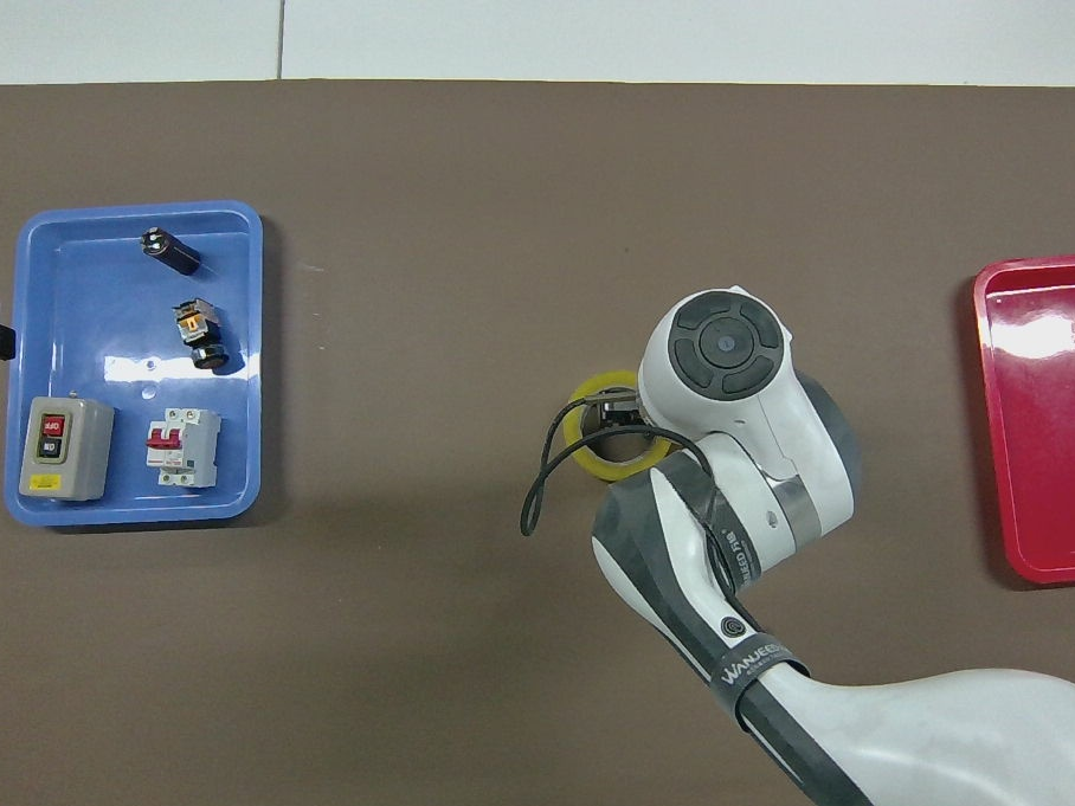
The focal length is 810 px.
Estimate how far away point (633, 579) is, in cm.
49.3
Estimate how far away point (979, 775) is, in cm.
36.0
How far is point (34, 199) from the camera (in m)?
0.89
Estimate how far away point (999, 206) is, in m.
0.88
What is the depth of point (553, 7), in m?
0.92
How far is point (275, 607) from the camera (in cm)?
83.7
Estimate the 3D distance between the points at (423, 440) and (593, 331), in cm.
21.4
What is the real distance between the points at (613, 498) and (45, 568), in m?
0.68
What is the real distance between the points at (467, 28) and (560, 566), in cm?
60.8
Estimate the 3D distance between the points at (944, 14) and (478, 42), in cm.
52.6
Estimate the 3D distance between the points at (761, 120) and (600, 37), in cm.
20.5
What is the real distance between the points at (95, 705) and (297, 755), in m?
0.21
